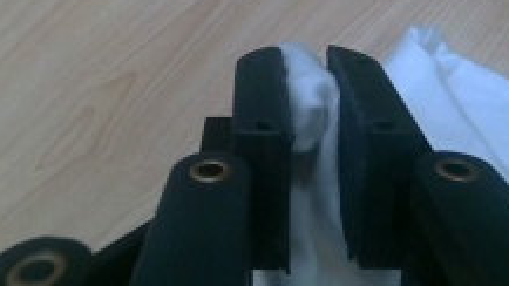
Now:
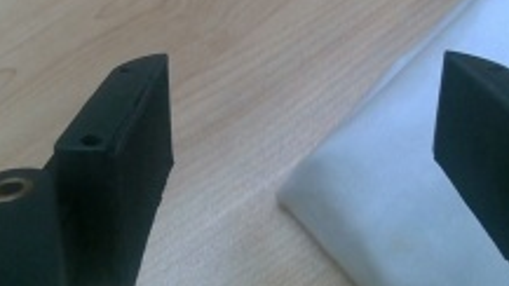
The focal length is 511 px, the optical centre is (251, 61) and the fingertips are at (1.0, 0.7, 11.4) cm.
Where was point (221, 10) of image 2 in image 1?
[146, 147]
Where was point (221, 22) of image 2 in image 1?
[146, 159]
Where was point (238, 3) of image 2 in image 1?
[160, 138]
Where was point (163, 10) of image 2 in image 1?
[94, 154]
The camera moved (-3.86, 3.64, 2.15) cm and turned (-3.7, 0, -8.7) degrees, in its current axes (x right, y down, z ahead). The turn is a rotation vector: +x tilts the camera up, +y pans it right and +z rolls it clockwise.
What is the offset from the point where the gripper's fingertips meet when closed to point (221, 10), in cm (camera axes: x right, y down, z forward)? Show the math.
Match in image 1: (146, 147)
Lens distortion: small
With the camera's turn undone = (146, 147) rotated by (3.7, 0, 8.7) degrees = (138, 97)
Disparity in y = 97 − 10 = 87 px
Pixels from centre = 97 − 61 = 36 px
Depth = (focal length × move down − pixels from centre × move ahead) / disparity = (511 × 3.64 − 36 × 2.15) / 87 = (1860.04 − 77.4) / 87 = 1782.64 / 87 = 20.5 cm
Right of the camera = (x − centre x) × depth / focal length = (221 − 251) × 20.5 / 511 = -1.2 cm
Down from the camera = (y − centre y) × depth / focal length = (10 − 61) × 20.5 / 511 = -2.0 cm
Offset = (right, down, depth) − fingertips = (-1.2, -2.0, 20.5) − (1.0, 0.7, 11.4) = (-2.2, -2.7, 9.1) cm
If I closed now, would that point be between the fingertips? no
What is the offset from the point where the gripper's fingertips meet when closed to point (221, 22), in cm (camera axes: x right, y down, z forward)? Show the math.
Match in image 1: (146, 159)
Lens distortion: small
With the camera's turn undone = (146, 159) rotated by (3.7, 0, 8.7) degrees = (136, 109)
Disparity in y = 109 − 22 = 87 px
Pixels from centre = 109 − 61 = 48 px
Depth = (focal length × move down − pixels from centre × move ahead) / disparity = (511 × 3.64 − 48 × 2.15) / 87 = (1860.04 − 103.2) / 87 = 1756.84 / 87 = 20.2 cm
Right of the camera = (x − centre x) × depth / focal length = (221 − 251) × 20.2 / 511 = -1.2 cm
Down from the camera = (y − centre y) × depth / focal length = (22 − 61) × 20.2 / 511 = -1.5 cm
Offset = (right, down, depth) − fingertips = (-1.2, -1.5, 20.2) − (1.0, 0.7, 11.4) = (-2.2, -2.2, 8.8) cm
If I closed now, would that point be between the fingertips? no
